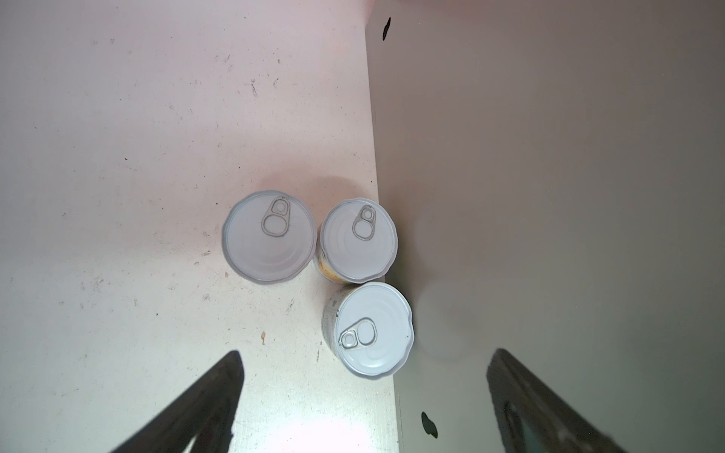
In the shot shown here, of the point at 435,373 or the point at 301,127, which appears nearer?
the point at 435,373

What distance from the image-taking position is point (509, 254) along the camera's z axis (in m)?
0.14

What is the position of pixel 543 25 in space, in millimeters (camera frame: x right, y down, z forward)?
(90, -93, 128)

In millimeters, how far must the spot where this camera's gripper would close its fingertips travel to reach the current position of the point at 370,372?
134

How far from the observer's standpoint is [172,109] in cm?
26.7

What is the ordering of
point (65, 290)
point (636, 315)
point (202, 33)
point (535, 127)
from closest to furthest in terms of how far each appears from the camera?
point (636, 315), point (535, 127), point (65, 290), point (202, 33)

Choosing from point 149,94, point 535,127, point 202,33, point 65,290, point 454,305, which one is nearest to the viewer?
point 535,127

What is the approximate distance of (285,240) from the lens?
21.4cm

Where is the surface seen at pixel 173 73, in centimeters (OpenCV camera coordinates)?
(-20.8, -15.2, 27.6)

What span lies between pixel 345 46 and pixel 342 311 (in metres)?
0.34

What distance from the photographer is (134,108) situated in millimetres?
255

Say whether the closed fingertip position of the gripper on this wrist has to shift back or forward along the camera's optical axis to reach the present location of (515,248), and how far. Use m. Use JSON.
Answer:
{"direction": "forward", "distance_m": 0.045}

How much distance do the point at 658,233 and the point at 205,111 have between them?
1.165 ft

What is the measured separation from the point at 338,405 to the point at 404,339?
0.10 metres

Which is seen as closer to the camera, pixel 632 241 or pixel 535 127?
pixel 632 241

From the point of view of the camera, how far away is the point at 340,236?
0.756ft

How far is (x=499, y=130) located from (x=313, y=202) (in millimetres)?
200

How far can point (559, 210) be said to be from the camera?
119 mm

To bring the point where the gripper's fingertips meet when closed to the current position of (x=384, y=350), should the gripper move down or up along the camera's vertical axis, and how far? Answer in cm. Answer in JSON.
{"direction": "down", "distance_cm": 5.2}

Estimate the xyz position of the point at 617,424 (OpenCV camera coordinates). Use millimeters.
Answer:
(97, 72, 97)

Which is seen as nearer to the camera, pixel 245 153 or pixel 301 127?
pixel 245 153

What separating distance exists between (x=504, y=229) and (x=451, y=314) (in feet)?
0.24

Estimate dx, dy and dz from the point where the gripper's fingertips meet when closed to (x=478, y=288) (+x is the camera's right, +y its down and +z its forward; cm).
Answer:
(7.4, -1.1, 6.9)

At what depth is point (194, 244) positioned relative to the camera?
244mm

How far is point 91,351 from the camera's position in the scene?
204mm

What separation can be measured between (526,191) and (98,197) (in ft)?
1.12

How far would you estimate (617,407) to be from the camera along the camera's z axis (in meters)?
0.10
